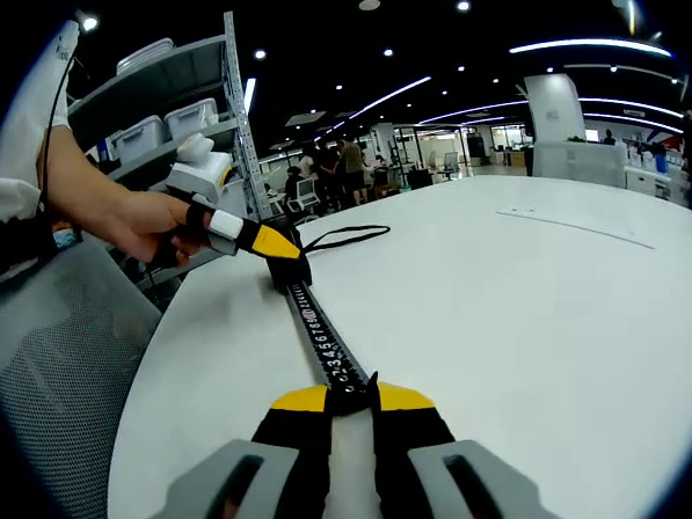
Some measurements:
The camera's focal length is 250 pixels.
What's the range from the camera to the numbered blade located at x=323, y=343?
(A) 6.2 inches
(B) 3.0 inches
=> A
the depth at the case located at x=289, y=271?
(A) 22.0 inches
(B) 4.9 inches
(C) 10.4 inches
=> C
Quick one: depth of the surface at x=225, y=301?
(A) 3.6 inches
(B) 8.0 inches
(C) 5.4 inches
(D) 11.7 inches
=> D
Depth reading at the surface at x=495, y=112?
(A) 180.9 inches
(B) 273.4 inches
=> A
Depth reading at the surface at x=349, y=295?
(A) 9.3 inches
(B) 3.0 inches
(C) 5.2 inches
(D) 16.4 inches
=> A
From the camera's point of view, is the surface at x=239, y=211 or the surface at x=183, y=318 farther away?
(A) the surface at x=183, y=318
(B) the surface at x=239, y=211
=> B
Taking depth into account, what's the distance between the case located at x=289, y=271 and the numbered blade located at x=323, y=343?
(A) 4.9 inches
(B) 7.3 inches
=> A
